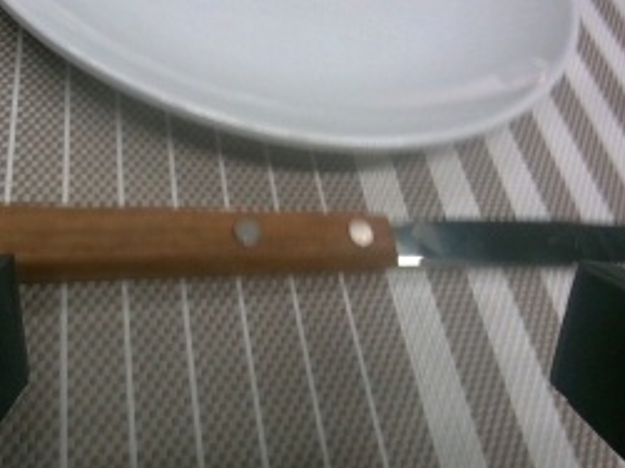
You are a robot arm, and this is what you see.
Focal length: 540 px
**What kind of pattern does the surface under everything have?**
It has a woven grey-brown texture with white stripes, some thin and some wide.

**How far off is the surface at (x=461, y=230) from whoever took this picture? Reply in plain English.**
Estimated at 14.9 centimetres.

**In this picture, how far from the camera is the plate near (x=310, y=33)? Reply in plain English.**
About 17.1 centimetres.

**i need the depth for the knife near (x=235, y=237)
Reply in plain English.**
Depth: 11.6 centimetres.

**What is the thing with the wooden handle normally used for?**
Cutting food

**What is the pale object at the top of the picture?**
It is a white plate.

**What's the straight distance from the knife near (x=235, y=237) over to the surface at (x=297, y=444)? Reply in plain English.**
About 4.5 centimetres apart.

